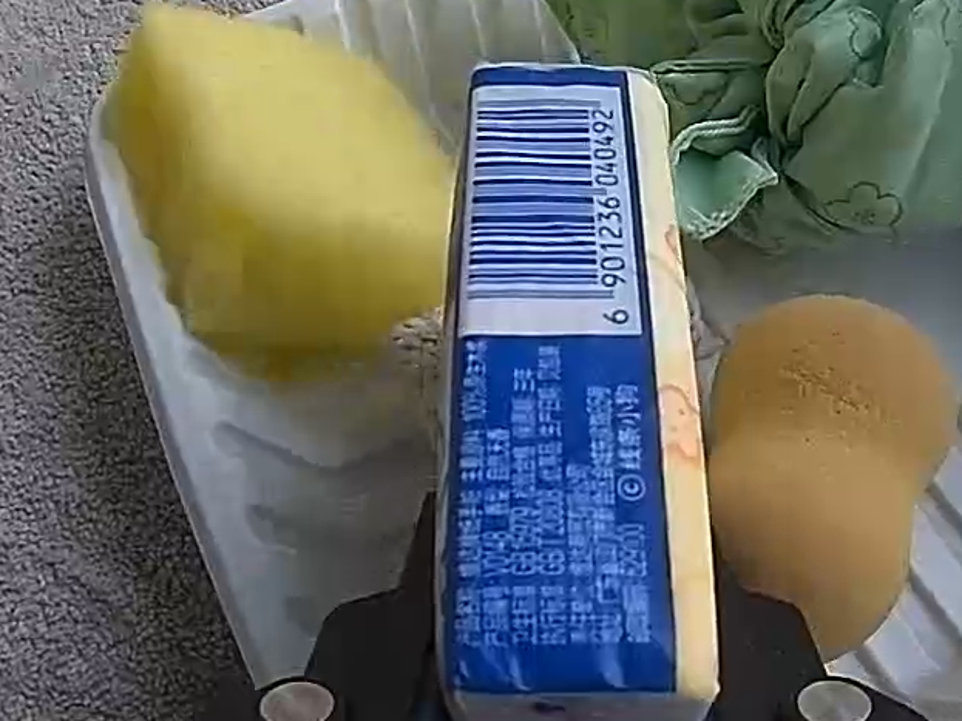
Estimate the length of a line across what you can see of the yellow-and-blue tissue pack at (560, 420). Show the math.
True size: about 2.3 cm
Edge pixels: (445, 420), (700, 420)
Size in the image = 700 - 445 = 255 px
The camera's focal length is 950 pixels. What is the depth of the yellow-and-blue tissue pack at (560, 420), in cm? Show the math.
Distance = focal length * true size / size in the image = 950 * 2.3 / 255 = 8.6 cm
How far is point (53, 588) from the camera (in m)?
0.143
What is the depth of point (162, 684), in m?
0.135
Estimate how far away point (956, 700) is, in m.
0.124
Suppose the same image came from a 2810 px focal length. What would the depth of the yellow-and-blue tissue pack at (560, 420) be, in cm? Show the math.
Distance = focal length * true size / size in the image = 2810 * 2.3 / 255 = 25.3 cm
